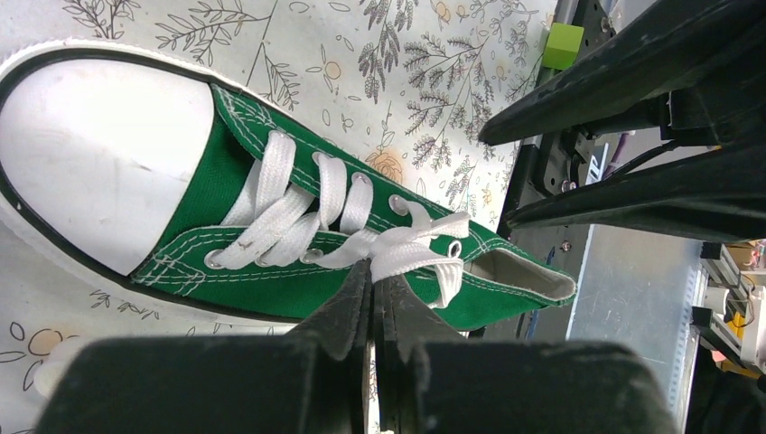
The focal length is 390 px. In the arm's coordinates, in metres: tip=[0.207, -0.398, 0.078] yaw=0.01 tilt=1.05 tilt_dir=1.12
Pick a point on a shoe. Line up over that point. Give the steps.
Shoe: pixel (176, 193)
Spot straight below the gripper: (379, 269)
Error right in the image ≈ -0.067 m
Error up in the image ≈ 0.028 m
Image right, in the arm's axes = (cos(yaw), sin(yaw)) = (cos(0.01), sin(0.01)) = (1.000, 0.010)
Image up, in the arm's axes = (-sin(yaw), cos(yaw)) = (-0.010, 1.000)
Move = error right × image right + error up × image up = -0.067 × (1.000, 0.010) + 0.028 × (-0.010, 1.000) = (-0.067, 0.027) m
Goal = tip + move = (0.207, -0.398) + (-0.067, 0.027) = (0.140, -0.371) m
Length of the move = √((-0.067)² + 0.027²) = 0.072 m
Lined up to begin with (within 0.02 m)? 0.072 ≥ 0.02, so no
